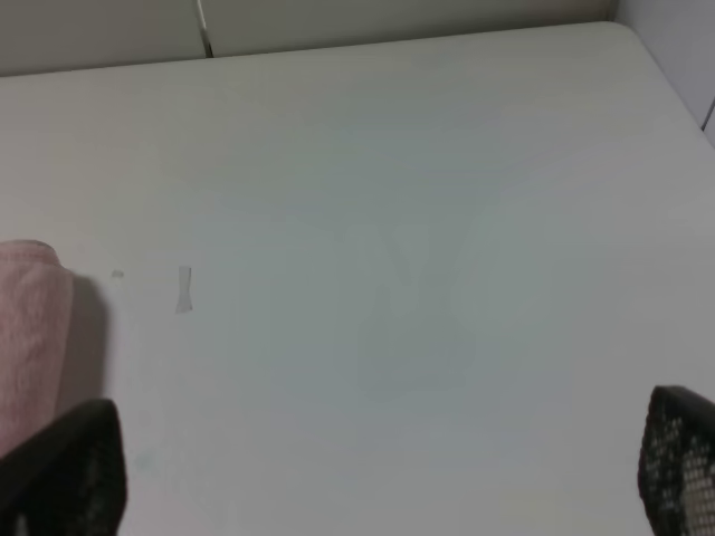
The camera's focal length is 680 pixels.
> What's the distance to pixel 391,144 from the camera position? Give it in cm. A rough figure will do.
Approximately 57 cm
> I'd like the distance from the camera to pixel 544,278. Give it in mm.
Approximately 470 mm
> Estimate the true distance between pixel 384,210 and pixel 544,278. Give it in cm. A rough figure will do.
Approximately 13 cm
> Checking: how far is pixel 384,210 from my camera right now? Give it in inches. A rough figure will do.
Approximately 20 in
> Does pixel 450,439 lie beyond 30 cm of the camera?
Yes
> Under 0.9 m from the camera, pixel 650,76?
Yes
